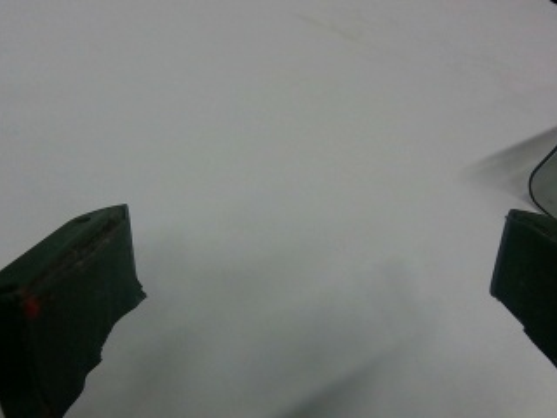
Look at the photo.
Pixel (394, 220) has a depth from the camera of 166 mm.
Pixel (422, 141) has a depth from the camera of 213 mm.
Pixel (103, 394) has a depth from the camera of 98 mm.
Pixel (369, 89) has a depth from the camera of 239 mm.
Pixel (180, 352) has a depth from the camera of 109 mm.
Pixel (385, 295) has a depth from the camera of 139 mm.
